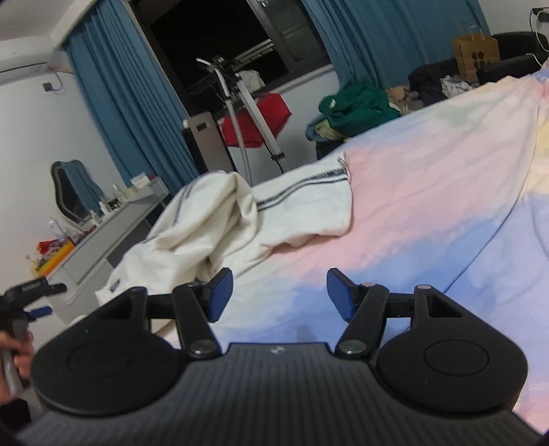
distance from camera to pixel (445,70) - 1201mm
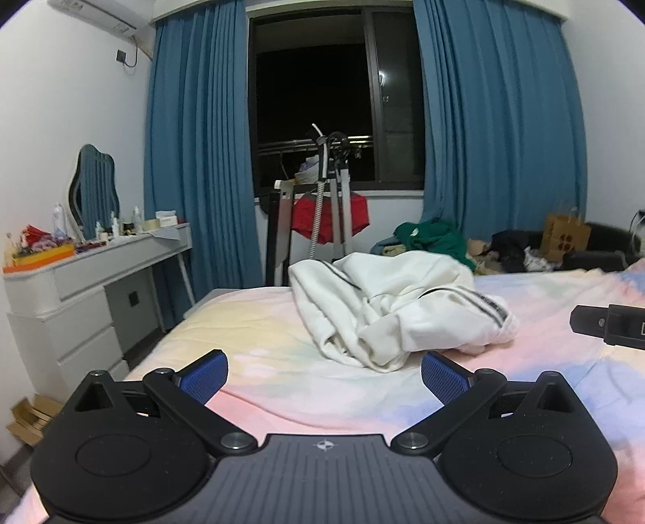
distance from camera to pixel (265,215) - 1941mm
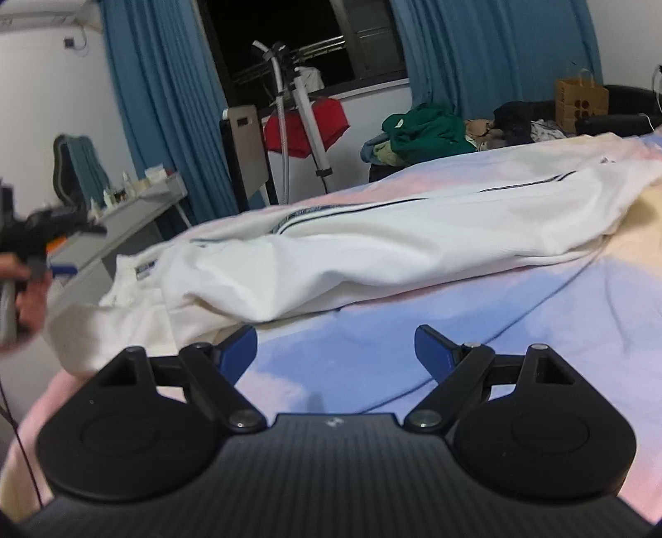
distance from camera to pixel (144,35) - 1357mm
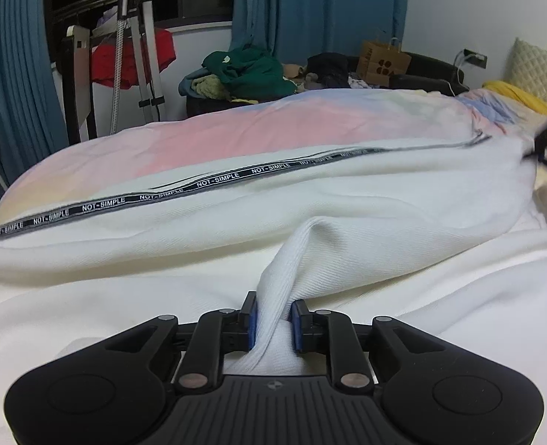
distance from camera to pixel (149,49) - 810mm
